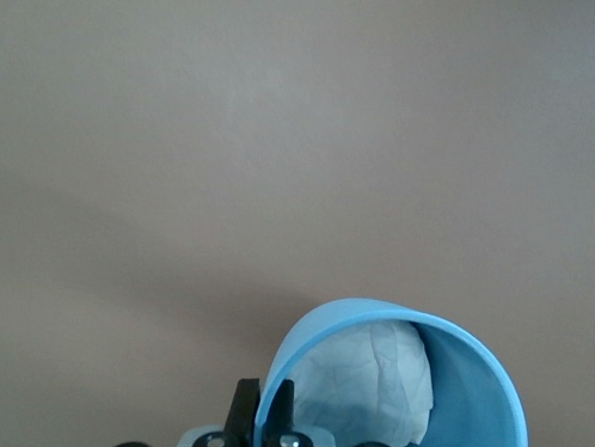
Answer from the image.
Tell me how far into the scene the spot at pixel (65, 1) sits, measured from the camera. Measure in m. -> approx. 0.352 m
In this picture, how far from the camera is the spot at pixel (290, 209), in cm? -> approx. 37.1 cm
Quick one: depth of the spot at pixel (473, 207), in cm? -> approx. 37.8 cm
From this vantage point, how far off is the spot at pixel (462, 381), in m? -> approx. 0.174 m
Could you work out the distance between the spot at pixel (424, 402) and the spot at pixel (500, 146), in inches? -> approx. 10.2 in
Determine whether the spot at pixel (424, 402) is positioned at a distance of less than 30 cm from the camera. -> yes
